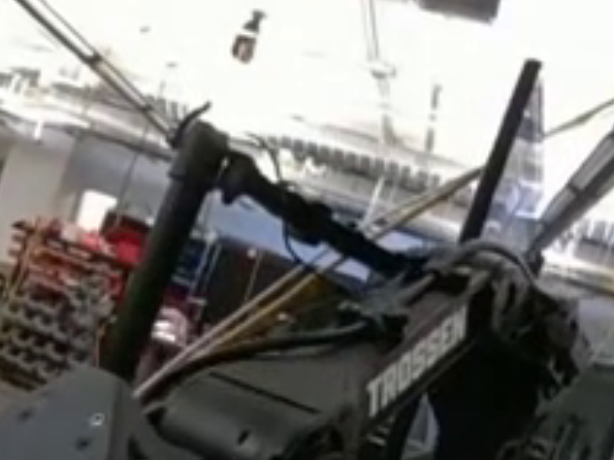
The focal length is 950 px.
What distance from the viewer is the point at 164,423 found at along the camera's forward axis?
387 mm

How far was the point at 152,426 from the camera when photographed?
0.385 metres

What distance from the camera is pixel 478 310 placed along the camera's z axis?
0.531 metres

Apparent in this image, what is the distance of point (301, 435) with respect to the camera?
387 mm

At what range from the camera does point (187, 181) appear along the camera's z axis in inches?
41.06
